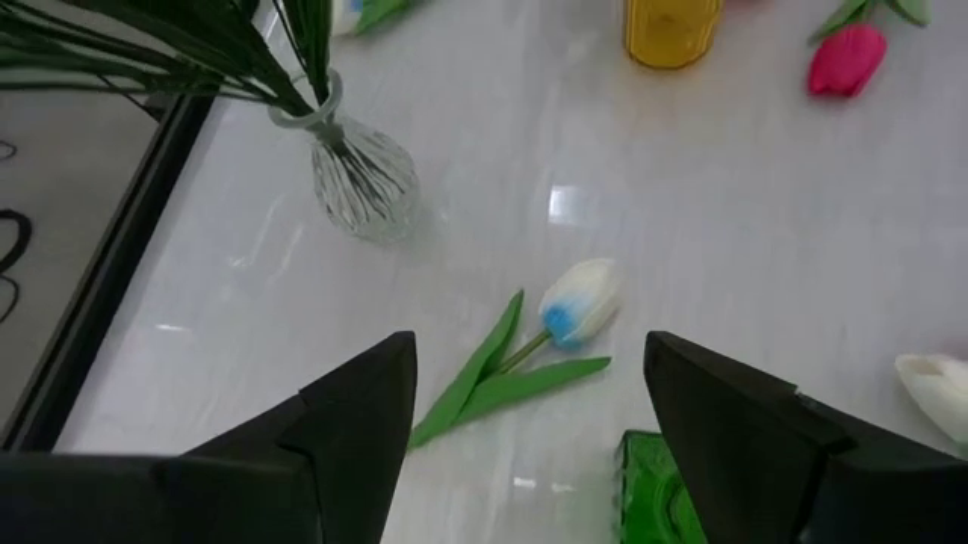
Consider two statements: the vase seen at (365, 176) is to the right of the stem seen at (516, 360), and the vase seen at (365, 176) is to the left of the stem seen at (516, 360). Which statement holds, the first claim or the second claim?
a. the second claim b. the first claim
a. the second claim

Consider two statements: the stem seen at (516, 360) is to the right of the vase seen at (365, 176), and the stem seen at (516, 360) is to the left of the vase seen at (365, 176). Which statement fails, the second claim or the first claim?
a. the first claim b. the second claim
b. the second claim

